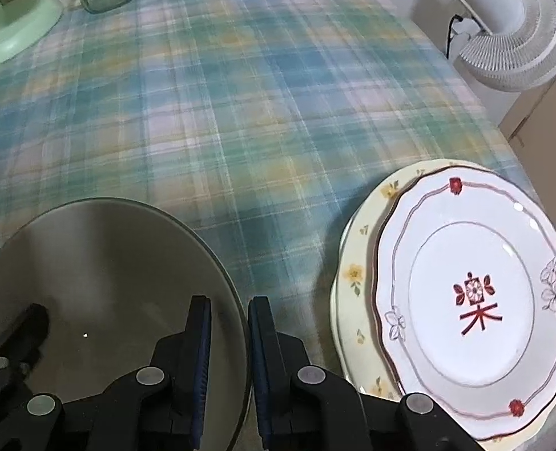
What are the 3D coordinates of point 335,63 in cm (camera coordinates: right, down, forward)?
(6.3, -16.4, 33.0)

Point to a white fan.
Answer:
(509,28)

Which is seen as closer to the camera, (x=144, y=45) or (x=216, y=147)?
(x=216, y=147)

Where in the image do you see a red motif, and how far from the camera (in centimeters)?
[481, 295], 20.8 centimeters

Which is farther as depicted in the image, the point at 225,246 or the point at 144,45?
the point at 144,45

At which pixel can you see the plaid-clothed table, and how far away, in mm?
(229, 85), 301 mm

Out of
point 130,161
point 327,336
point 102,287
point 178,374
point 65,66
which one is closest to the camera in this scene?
point 178,374

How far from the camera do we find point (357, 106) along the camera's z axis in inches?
11.97

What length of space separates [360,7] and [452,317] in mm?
392

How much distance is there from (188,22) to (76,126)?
0.18 m

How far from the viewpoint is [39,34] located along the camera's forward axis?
32.5 centimetres

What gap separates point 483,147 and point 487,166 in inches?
0.90

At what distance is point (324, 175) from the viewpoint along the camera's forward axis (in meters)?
0.27

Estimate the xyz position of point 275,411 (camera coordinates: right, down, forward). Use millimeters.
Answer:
(1, 42, 71)

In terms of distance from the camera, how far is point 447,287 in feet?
0.68

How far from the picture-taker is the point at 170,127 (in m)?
0.27

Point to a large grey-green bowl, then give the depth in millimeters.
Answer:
[104, 261], 127 millimeters

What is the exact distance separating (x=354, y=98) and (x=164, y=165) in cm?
18.2

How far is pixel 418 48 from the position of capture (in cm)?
36.3

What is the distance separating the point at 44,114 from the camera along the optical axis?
0.888ft

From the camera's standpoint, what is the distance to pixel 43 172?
0.24 meters
